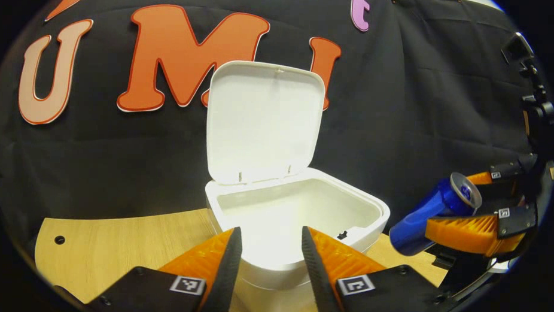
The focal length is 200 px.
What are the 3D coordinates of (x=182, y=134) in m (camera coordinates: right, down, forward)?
(-0.245, -0.062, 0.453)

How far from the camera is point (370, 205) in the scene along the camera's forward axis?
0.238 meters

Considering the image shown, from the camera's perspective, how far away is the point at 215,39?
37.7 cm

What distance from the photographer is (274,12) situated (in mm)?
416

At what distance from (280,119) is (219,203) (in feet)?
0.570

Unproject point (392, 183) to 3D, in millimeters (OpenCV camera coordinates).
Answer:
(608, 170, 874)

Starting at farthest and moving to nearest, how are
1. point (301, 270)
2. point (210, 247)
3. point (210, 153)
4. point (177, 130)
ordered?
point (177, 130) → point (210, 153) → point (301, 270) → point (210, 247)

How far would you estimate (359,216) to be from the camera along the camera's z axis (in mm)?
258

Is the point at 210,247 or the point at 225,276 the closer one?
the point at 225,276

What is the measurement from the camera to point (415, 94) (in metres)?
0.725

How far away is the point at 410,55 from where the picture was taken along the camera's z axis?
0.670m

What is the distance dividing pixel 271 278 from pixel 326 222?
8.29 inches

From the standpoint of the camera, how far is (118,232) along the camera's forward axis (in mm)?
387

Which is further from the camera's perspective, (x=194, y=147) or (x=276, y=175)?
(x=194, y=147)

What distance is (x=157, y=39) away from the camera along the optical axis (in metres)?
0.299

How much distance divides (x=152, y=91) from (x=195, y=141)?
0.191 metres

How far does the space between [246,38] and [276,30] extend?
10.6cm

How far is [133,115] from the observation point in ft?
1.166

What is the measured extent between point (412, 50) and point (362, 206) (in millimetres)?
982

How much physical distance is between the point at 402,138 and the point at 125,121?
1117 millimetres

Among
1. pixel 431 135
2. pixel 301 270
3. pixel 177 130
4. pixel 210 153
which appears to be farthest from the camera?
pixel 431 135

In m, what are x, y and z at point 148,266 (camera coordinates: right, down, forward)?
(-0.324, 0.326, 0.327)

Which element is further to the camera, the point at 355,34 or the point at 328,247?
the point at 355,34
